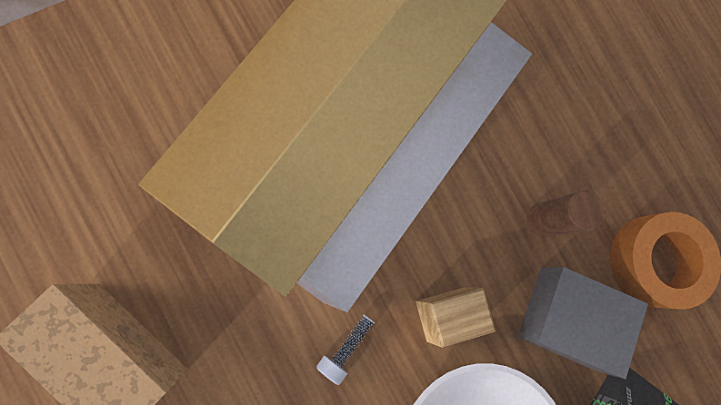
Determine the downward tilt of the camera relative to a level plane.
77°
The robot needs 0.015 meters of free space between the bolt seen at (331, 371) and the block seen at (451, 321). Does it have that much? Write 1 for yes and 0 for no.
1
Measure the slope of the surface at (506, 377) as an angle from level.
54°
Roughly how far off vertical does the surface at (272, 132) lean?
26°
